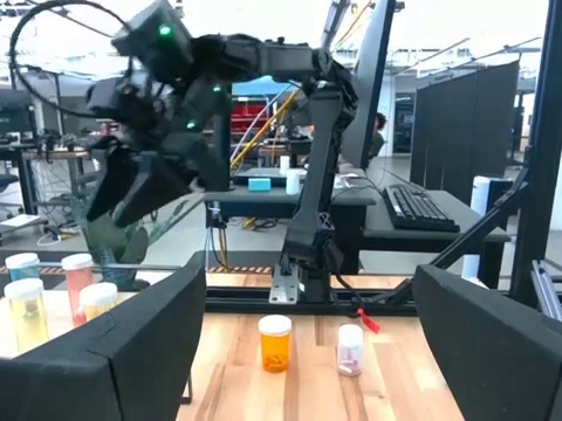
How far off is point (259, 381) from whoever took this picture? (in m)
0.495
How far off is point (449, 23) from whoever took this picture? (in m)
4.101
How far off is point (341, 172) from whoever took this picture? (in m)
1.254
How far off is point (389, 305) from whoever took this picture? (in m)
0.655
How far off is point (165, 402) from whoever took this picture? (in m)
0.078
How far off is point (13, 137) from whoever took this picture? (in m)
3.690
